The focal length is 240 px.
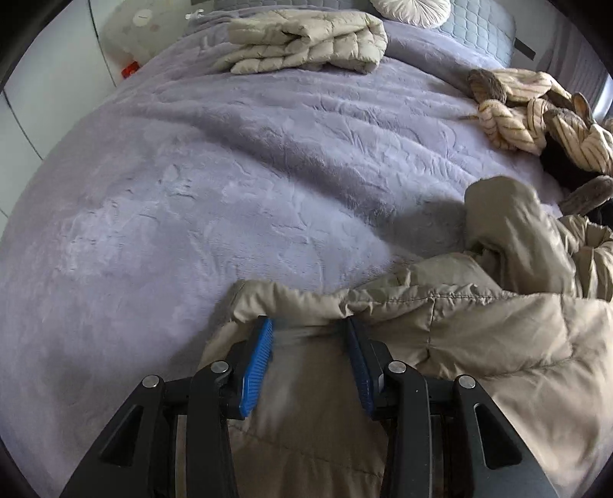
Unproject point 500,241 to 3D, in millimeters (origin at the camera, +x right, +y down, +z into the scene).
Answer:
(117, -12, 109)

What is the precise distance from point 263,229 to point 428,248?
4.69 inches

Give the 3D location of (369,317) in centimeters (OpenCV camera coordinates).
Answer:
(3.0, 2.8, 11.5)

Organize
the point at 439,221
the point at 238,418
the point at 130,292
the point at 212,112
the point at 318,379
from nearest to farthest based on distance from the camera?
the point at 238,418
the point at 318,379
the point at 130,292
the point at 439,221
the point at 212,112

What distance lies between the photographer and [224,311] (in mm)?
133

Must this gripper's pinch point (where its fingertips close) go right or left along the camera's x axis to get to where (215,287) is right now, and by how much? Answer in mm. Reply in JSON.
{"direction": "left", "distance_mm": 58}

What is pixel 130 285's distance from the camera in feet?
0.456

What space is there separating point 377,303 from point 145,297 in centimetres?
15.1

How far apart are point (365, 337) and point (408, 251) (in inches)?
3.46

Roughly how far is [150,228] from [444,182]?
10.24 inches

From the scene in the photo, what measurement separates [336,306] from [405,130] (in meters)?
0.223

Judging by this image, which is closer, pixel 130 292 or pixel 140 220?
pixel 130 292

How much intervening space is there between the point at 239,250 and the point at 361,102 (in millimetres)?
248

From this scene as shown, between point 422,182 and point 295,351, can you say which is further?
point 422,182

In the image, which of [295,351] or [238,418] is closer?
[238,418]

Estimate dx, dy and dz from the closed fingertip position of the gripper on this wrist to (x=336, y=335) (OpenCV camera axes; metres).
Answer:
(0.015, 0.005, -0.007)

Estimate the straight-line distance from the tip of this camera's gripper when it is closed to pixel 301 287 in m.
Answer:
0.023

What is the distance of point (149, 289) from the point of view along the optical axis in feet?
0.454

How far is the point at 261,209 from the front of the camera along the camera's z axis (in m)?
0.170

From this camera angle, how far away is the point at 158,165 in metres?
0.206

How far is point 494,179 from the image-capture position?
0.404ft

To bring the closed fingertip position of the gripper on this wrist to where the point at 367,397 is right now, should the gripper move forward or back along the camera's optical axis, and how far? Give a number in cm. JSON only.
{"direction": "back", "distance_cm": 6.4}

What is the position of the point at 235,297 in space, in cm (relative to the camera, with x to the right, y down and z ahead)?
(-4.2, 2.0, 13.0)

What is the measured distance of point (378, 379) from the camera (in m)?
0.069

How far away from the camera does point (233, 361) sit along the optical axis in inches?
3.15

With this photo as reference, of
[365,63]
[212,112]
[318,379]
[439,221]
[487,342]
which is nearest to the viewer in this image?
[487,342]

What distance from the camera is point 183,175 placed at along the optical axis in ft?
0.632
